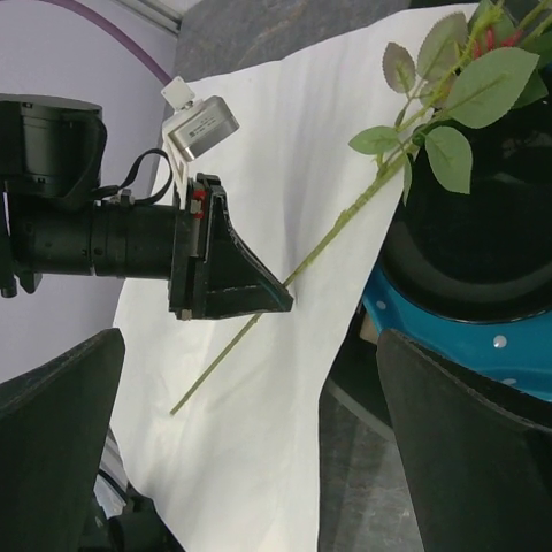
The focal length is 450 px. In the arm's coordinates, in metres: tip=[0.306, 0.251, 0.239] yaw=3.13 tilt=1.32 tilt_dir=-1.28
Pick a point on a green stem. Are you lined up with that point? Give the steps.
Green stem: at (391, 167)
Where the gripper would land if it went straight down: (512, 377)
Gap right in the picture: about -0.025 m
Gap up in the picture: about 0.134 m
Picture right, in the arm's axes = (cos(yaw), sin(yaw)) = (cos(3.13), sin(3.13)) = (-1.000, 0.012)
Picture up, in the arm's axes = (-sin(yaw), cos(yaw)) = (-0.012, -1.000)
Move = gap right * picture right + gap up * picture up = -0.025 * (-1.000, 0.012) + 0.134 * (-0.012, -1.000) = (0.023, -0.134) m
Goal = tip + move = (0.306, 0.251) + (0.023, -0.134) = (0.329, 0.117) m
Distance to move = sqrt(0.023^2 + (-0.134)^2) = 0.136 m
Lined up (within 0.02 m)? 0.136 >= 0.02, so no
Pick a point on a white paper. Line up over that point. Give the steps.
White paper: at (228, 468)
Where the gripper would land if it went straight down: (512, 377)
Gap right in the picture: about -0.295 m
Gap up in the picture: about -0.073 m
Picture right, in the arm's axes = (cos(yaw), sin(yaw)) = (cos(3.13), sin(3.13)) = (-1.000, 0.012)
Picture up, in the arm's axes = (-sin(yaw), cos(yaw)) = (-0.012, -1.000)
Move = gap right * picture right + gap up * picture up = -0.295 * (-1.000, 0.012) + (-0.073) * (-0.012, -1.000) = (0.296, 0.069) m
Goal = tip + move = (0.306, 0.251) + (0.296, 0.069) = (0.602, 0.320) m
Distance to move = sqrt(0.296^2 + 0.069^2) = 0.304 m
Already lined up (within 0.02 m)? 0.304 >= 0.02, so no
